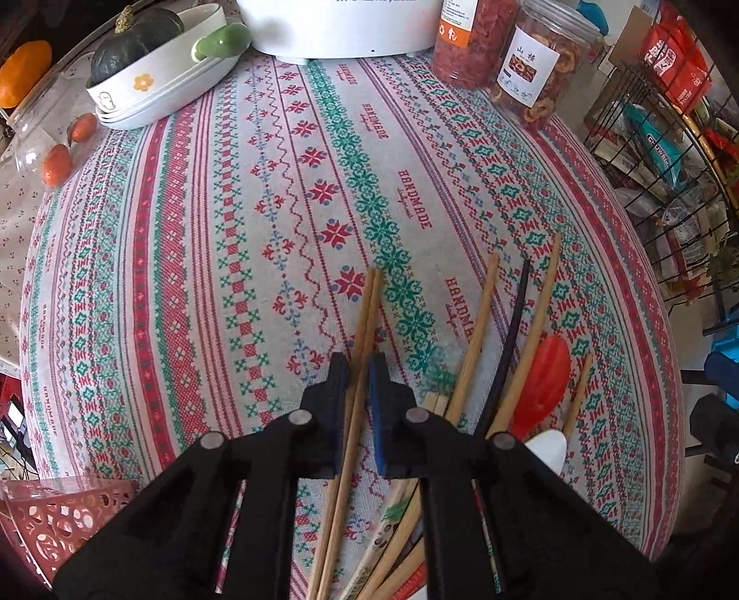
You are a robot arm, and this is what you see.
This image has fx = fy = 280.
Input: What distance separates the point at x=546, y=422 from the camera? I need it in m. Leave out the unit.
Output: 0.112
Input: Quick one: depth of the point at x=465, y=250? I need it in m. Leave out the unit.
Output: 0.143
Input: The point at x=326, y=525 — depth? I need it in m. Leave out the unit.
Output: 0.098
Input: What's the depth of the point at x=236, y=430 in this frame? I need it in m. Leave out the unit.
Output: 0.115
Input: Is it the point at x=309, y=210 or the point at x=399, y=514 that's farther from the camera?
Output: point at x=309, y=210
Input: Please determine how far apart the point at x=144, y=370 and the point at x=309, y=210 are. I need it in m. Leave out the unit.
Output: 0.131
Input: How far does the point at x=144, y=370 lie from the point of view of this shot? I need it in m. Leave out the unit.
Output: 0.121
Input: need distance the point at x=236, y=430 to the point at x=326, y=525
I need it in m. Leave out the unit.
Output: 0.063
